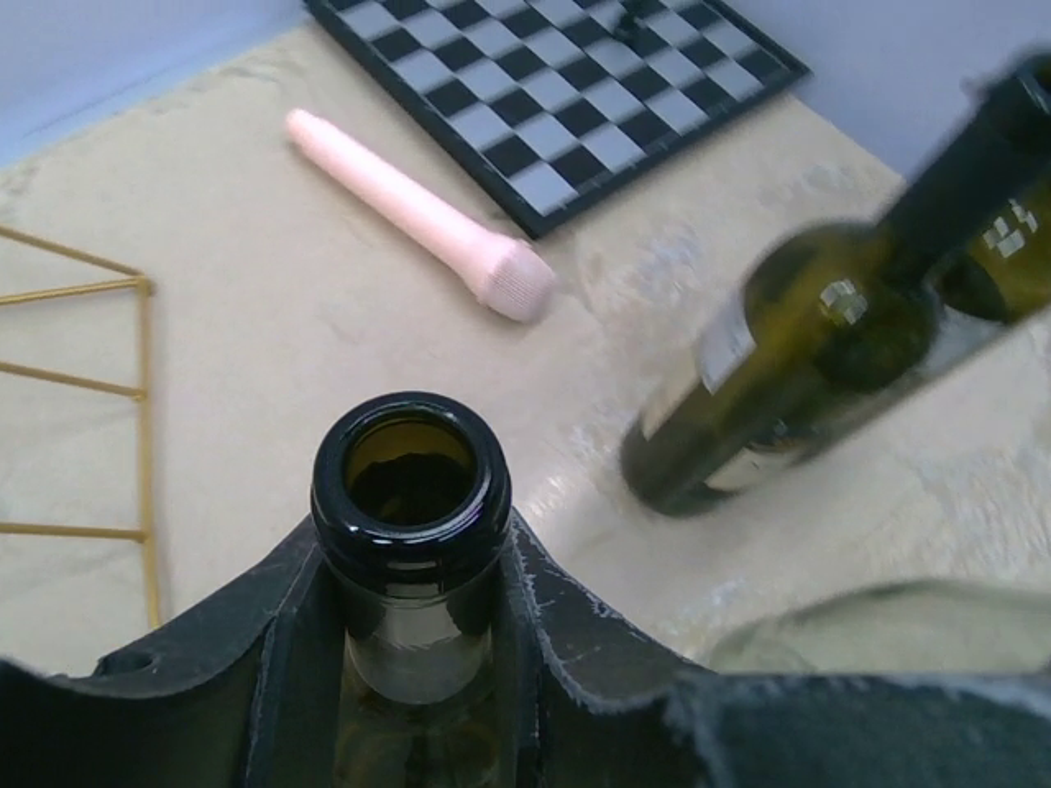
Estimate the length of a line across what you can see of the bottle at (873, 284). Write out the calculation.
Physical size ≈ 6.1 cm
Edges: (826, 224), (927, 353)
Apparent size = √((927 - 826)² + (353 - 224)²) = 164 px
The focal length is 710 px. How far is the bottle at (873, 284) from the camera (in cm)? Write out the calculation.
Depth = focal length · physical size / apparent size = 710 · 6.1 / 164 = 26.4 cm
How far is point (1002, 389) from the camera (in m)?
0.491
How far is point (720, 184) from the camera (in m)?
0.550
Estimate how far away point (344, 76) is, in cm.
56.6
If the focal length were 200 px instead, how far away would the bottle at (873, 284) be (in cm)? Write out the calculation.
Depth = focal length · physical size / apparent size = 200 · 6.1 / 164 = 7.4 cm
